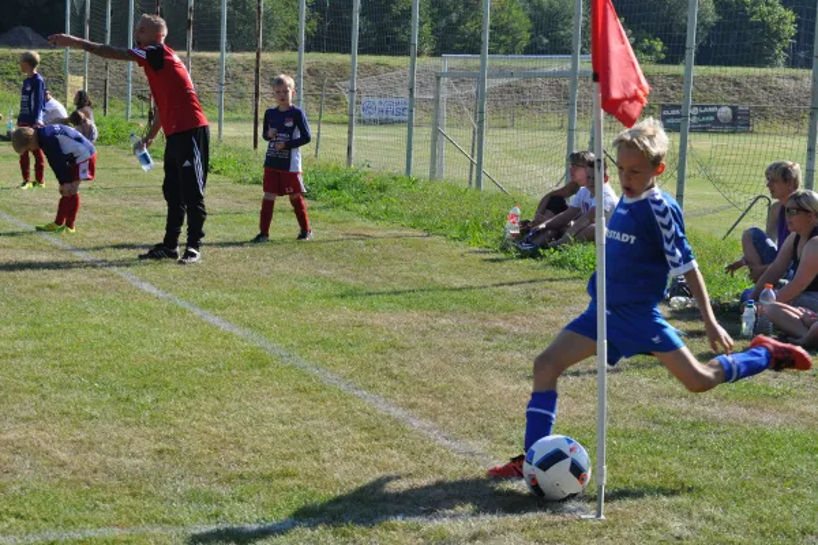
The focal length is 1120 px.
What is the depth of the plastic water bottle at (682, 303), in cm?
967.2
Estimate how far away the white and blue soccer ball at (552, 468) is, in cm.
497.3
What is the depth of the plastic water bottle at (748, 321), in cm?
862.5
